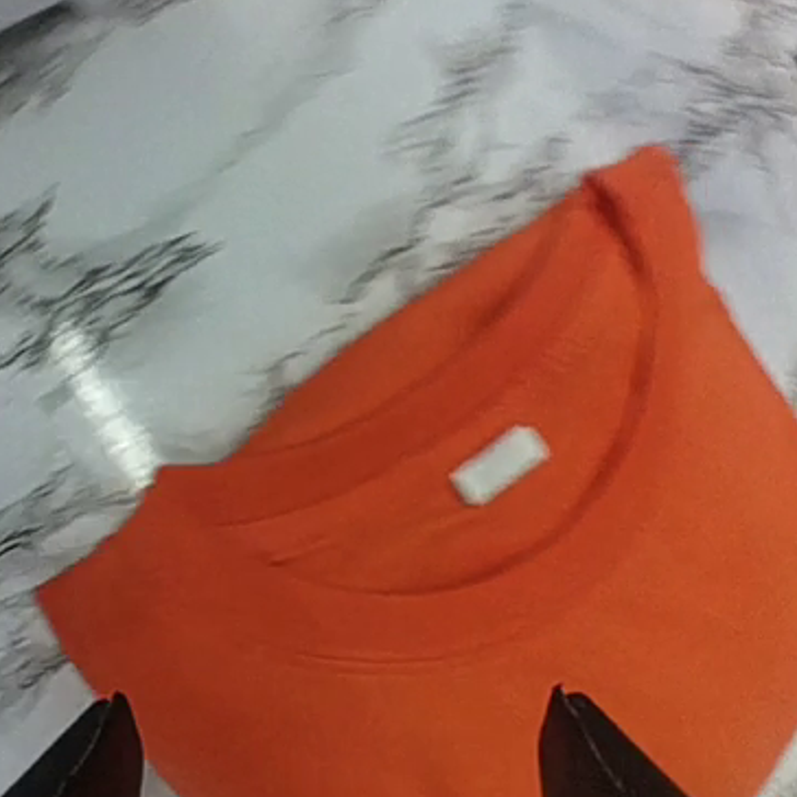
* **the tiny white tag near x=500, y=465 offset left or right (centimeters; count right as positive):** +4.7
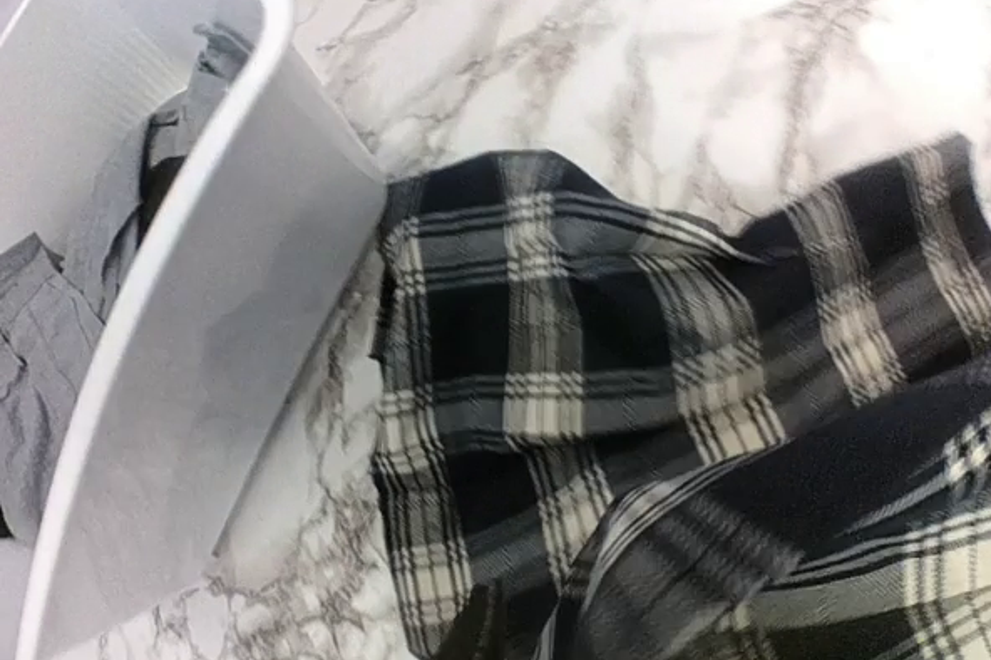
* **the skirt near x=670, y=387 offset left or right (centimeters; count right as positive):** +5.5
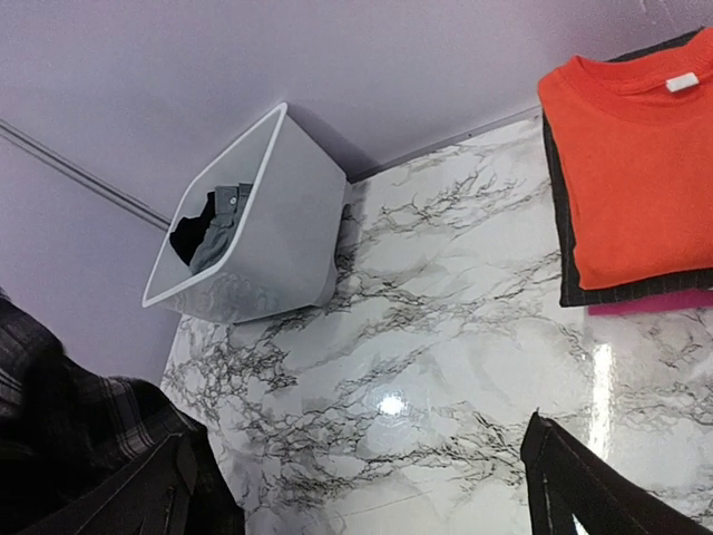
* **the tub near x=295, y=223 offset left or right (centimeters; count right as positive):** -6.3
